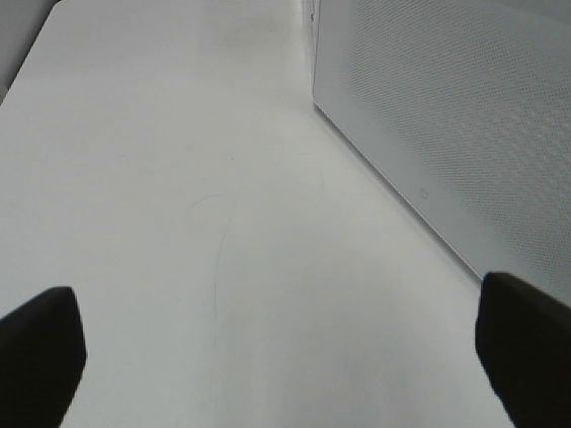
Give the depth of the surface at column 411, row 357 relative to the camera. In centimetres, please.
Maybe 37.5 cm.
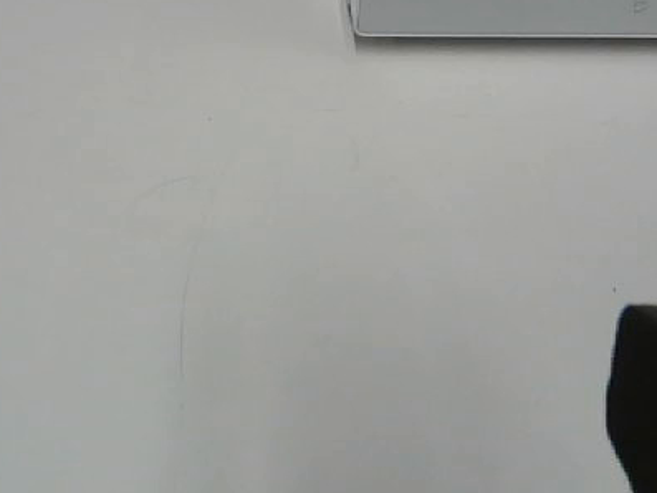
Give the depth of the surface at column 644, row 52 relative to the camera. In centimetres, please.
Maybe 54.7 cm.
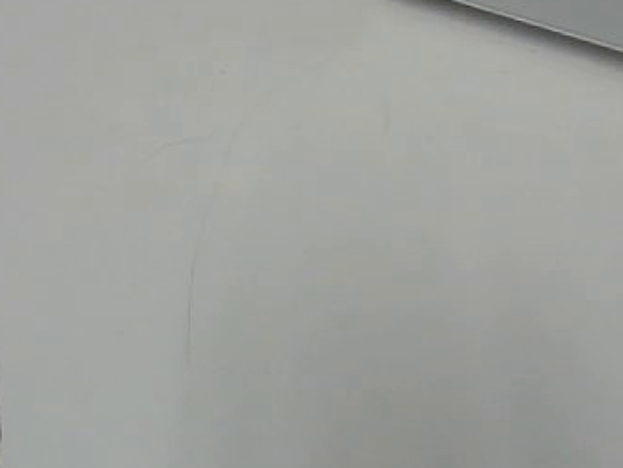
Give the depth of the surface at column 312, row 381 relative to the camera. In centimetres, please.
Maybe 39.4 cm.
